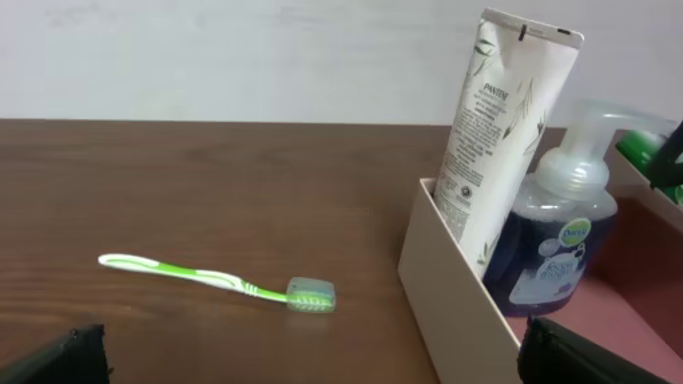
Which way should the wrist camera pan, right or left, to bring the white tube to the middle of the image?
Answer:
right
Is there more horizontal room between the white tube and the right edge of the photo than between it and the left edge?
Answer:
no
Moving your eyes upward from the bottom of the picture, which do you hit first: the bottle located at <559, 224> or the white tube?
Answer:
the bottle
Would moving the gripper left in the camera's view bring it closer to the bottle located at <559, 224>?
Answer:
no
